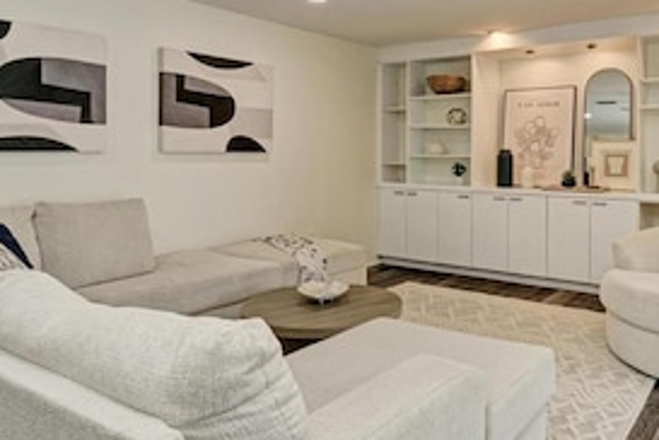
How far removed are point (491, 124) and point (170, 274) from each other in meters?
3.28

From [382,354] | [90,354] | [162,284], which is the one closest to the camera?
[90,354]

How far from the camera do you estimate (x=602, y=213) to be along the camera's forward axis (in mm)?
4512

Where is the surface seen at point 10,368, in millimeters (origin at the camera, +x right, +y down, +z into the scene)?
(-606, 279, 1324)

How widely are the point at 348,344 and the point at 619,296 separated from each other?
69.4 inches

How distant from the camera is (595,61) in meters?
4.86

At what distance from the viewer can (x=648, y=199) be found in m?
4.25

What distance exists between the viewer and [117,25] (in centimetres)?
403

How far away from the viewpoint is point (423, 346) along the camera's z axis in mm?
2318

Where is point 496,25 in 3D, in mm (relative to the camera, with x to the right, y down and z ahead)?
(1490, -1723, 4775)

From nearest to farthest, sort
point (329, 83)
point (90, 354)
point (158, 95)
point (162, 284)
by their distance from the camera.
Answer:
1. point (90, 354)
2. point (162, 284)
3. point (158, 95)
4. point (329, 83)

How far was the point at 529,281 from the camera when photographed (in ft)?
16.8

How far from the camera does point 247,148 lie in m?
4.85

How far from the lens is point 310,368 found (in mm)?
2206

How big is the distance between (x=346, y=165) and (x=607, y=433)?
379 cm

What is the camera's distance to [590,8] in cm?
404

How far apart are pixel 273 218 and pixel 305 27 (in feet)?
5.60

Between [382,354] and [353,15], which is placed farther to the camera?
[353,15]

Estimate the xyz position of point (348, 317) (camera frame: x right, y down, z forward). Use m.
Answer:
(0.13, 0.46, 2.92)

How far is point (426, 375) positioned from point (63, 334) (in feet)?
2.81

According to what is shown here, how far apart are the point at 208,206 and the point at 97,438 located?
3738mm

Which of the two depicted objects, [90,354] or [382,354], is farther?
[382,354]

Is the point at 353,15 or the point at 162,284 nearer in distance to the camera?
the point at 162,284
